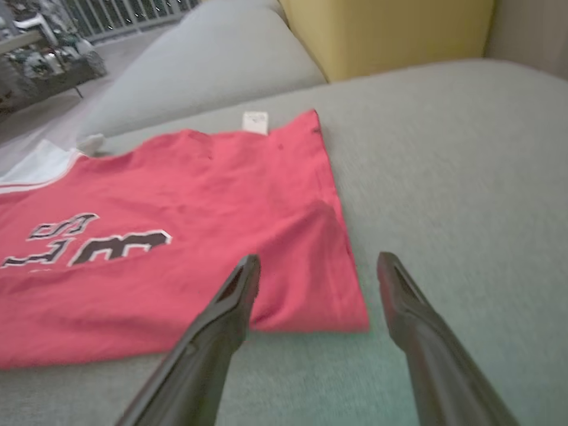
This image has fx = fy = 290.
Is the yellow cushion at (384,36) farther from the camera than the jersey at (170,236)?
Yes.
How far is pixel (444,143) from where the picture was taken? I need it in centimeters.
Approx. 26.7 cm.
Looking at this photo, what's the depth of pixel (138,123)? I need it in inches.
Approx. 24.6 in.
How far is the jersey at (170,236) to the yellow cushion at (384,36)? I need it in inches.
Approx. 20.7 in.
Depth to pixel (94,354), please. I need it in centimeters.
Approx. 18.9 cm.
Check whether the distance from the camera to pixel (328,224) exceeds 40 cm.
No.
